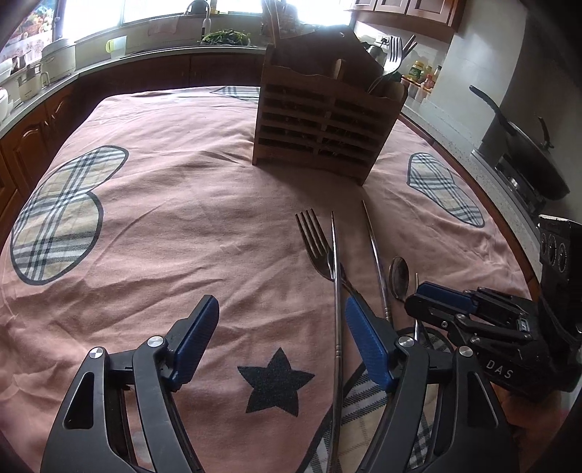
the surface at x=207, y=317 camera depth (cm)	9.9
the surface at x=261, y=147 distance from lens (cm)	23.3
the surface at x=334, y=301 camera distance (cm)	15.8
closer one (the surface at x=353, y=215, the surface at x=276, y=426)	surface at x=276, y=426
